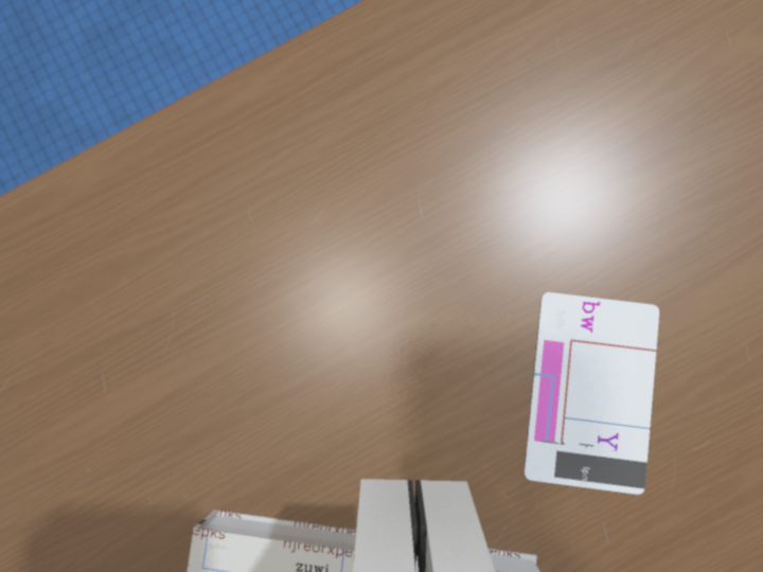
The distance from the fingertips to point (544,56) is twenty-two centimetres.
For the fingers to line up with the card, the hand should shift nine centimetres right.
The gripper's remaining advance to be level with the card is ten centimetres.
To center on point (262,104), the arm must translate left.
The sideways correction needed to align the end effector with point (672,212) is thirteen centimetres right.
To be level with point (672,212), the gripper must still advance twelve centimetres.
